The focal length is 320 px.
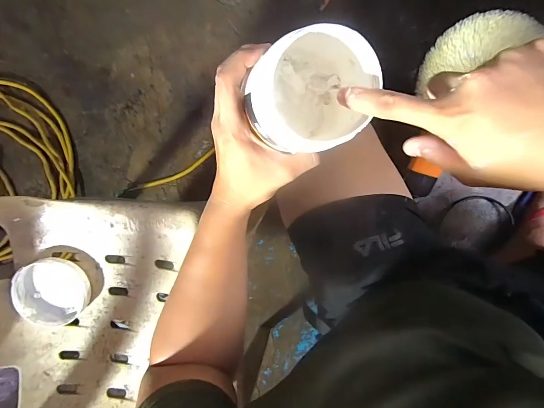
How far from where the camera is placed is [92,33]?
775 mm

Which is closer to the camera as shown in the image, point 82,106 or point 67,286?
point 67,286

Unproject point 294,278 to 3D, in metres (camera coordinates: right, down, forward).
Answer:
(0.059, 0.192, 0.822)

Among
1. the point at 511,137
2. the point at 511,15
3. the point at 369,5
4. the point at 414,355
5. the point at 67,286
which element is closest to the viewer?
the point at 511,137

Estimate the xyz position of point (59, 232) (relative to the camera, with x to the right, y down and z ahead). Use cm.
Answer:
(-29.0, 3.9, 43.5)

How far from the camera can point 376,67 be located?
10.02 inches

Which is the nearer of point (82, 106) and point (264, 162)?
point (264, 162)

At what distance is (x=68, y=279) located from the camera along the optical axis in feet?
1.476

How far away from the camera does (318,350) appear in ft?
1.064

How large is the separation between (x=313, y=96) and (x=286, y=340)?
2.230ft

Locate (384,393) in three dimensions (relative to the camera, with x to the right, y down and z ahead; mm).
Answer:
(83, 140, 236)

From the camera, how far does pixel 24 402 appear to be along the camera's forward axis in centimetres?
46.0

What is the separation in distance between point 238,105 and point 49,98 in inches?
30.00

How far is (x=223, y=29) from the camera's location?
76.6cm

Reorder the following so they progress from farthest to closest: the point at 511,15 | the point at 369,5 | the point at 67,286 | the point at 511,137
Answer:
the point at 369,5
the point at 511,15
the point at 67,286
the point at 511,137

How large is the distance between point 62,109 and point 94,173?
180mm

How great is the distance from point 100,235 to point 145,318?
0.135m

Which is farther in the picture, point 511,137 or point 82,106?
point 82,106

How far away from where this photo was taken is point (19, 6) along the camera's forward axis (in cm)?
77.8

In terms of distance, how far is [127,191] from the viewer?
803mm

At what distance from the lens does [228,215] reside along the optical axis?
0.343m

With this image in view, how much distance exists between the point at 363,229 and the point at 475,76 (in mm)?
314

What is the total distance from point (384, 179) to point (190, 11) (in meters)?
0.620
